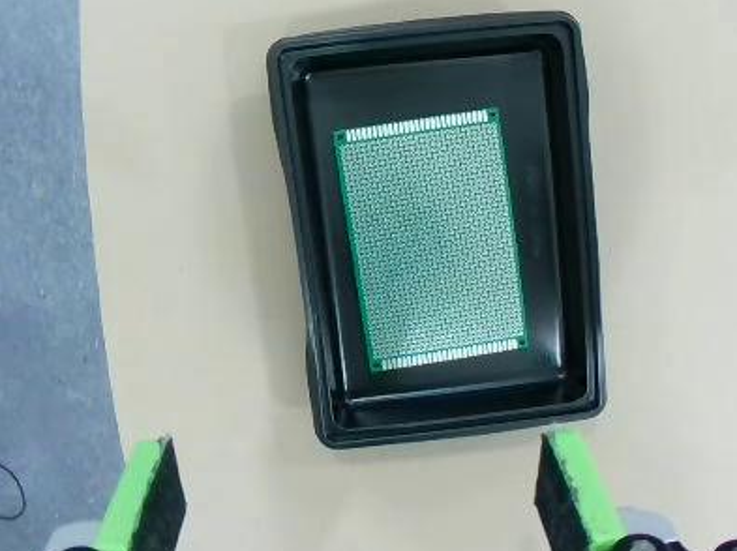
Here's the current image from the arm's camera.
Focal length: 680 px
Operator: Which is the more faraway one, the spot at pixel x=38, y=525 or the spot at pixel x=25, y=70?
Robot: The spot at pixel x=38, y=525.
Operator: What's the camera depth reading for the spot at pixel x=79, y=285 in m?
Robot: 1.209m.
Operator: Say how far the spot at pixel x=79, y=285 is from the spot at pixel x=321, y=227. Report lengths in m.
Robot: 1.044m.
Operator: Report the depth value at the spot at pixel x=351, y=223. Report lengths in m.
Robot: 0.321m.
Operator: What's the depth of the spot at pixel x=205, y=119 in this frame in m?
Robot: 0.315m.
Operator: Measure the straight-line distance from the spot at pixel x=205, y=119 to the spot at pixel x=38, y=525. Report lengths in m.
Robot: 1.353m.
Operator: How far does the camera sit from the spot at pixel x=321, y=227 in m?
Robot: 0.310m.
